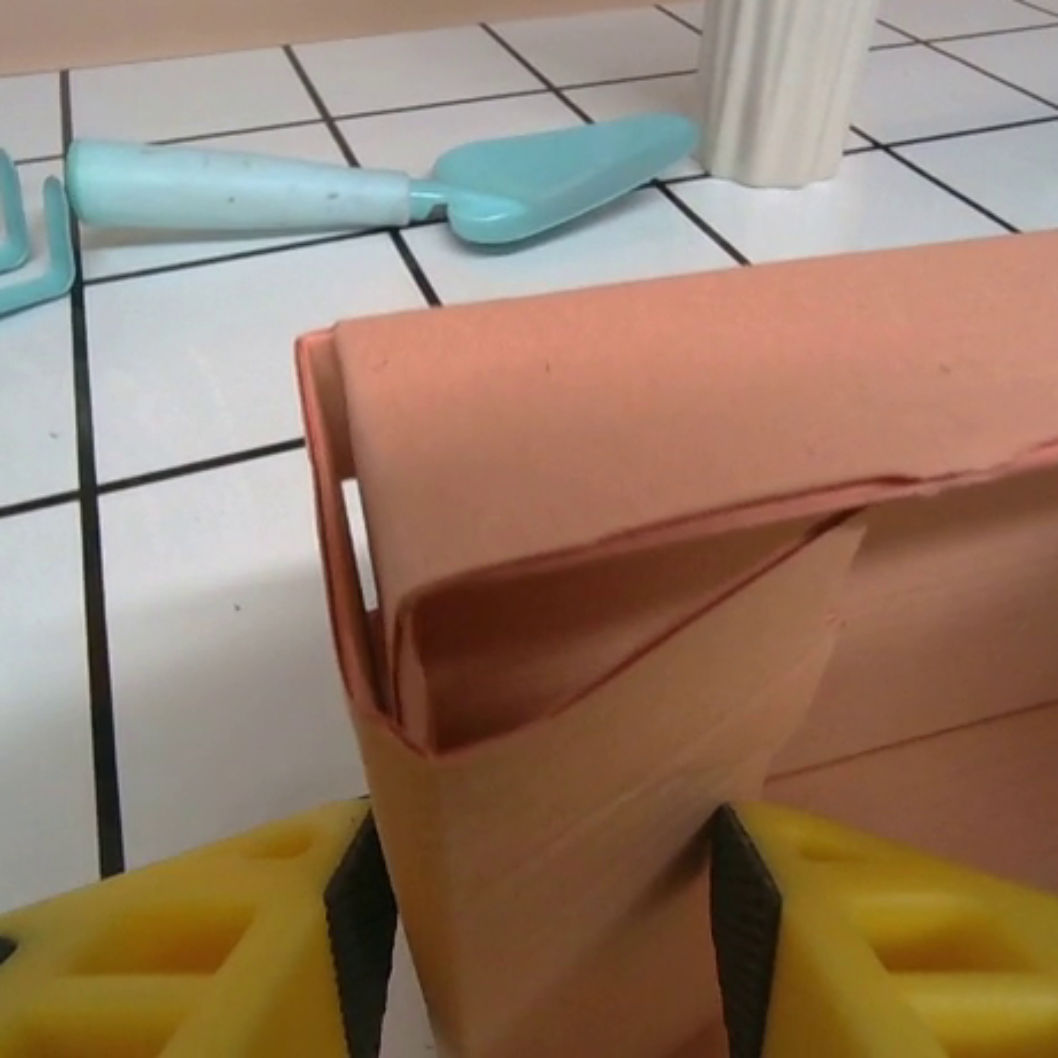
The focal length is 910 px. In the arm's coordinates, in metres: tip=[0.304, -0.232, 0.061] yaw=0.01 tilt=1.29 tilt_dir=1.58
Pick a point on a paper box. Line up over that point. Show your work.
Paper box: at (701, 506)
Going straight down, the gripper lands at: (555, 842)
Gap right in the picture ≈ 0.008 m
Gap up in the picture ≈ -0.001 m
Picture right, in the arm's axes = (cos(yaw), sin(yaw)) = (cos(0.01), sin(0.01)) = (1.000, 0.010)
Picture up, in the arm's axes = (-sin(yaw), cos(yaw)) = (-0.010, 1.000)
Move = gap right × picture right + gap up × picture up = 0.008 × (1.000, 0.010) + (-0.001) × (-0.010, 1.000) = (0.008, -0.001) m
Target = tip + move = (0.304, -0.232) + (0.008, -0.001) = (0.312, -0.233) m
Length of the move = √(0.008² + (-0.001)²) = 0.008 m
Lined up to begin with (within 0.02 m)? 0.008 < 0.02, so yes
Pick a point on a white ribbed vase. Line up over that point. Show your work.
White ribbed vase: at (788, 19)
Going straight down, the gripper lands at: (555, 842)
Gap right in the picture ≈ 0.075 m
Gap up in the picture ≈ 0.274 m
Picture right, in the arm's axes = (cos(yaw), sin(yaw)) = (cos(0.01), sin(0.01)) = (1.000, 0.010)
Picture up, in the arm's axes = (-sin(yaw), cos(yaw)) = (-0.010, 1.000)
Move = gap right × picture right + gap up × picture up = 0.075 × (1.000, 0.010) + 0.274 × (-0.010, 1.000) = (0.072, 0.275) m
Target = tip + move = (0.304, -0.232) + (0.072, 0.275) = (0.376, 0.043) m
Length of the move = √(0.072² + 0.275²) = 0.284 m
Lined up to begin with (within 0.02 m)? 0.284 ≥ 0.02, so no
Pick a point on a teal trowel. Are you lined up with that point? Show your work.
Teal trowel: at (512, 187)
Going straight down, the gripper lands at: (555, 842)
Gap right in the picture ≈ -0.012 m
Gap up in the picture ≈ 0.258 m
Picture right, in the arm's axes = (cos(yaw), sin(yaw)) = (cos(0.01), sin(0.01)) = (1.000, 0.010)
Picture up, in the arm's axes = (-sin(yaw), cos(yaw)) = (-0.010, 1.000)
Move = gap right × picture right + gap up × picture up = -0.012 × (1.000, 0.010) + 0.258 × (-0.010, 1.000) = (-0.015, 0.258) m
Target = tip + move = (0.304, -0.232) + (-0.015, 0.258) = (0.289, 0.026) m
Length of the move = √((-0.015)² + 0.258²) = 0.258 m
Lined up (within 0.02 m)? 0.258 ≥ 0.02, so no
